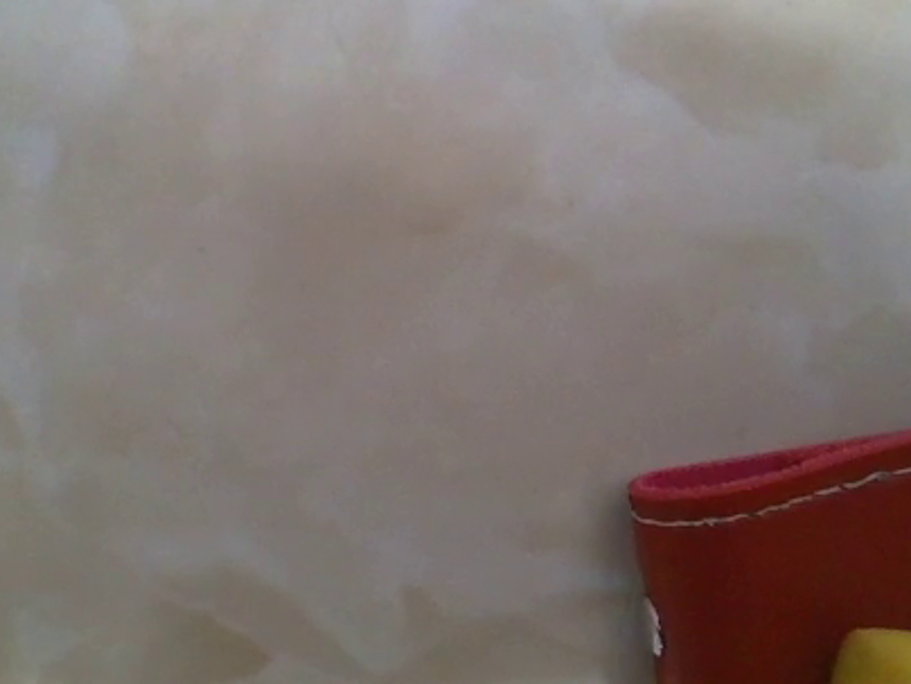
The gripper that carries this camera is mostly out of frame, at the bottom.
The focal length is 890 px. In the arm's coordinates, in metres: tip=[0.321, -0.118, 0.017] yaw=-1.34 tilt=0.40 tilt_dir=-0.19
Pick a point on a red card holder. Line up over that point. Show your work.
Red card holder: pixel (871, 518)
Going straight down, the gripper lands at: (380, 644)
Gap right in the image ≈ 0.049 m
Gap up in the image ≈ 0.016 m
Image right, in the arm's axes = (cos(yaw), sin(yaw)) = (cos(-1.34), sin(-1.34)) = (0.229, -0.973)
Image up, in the arm's axes = (-sin(yaw), cos(yaw)) = (0.973, 0.229)
Move = gap right · image right + gap up · image up = 0.049 · (0.229, -0.973) + 0.016 · (0.973, 0.229) = (0.027, -0.044) m
Goal = tip + move = (0.321, -0.118) + (0.027, -0.044) = (0.348, -0.162) m
Length of the move = √(0.027² + (-0.044)²) = 0.052 m
Lined up to begin with (within 0.02 m)? 0.052 ≥ 0.02, so no
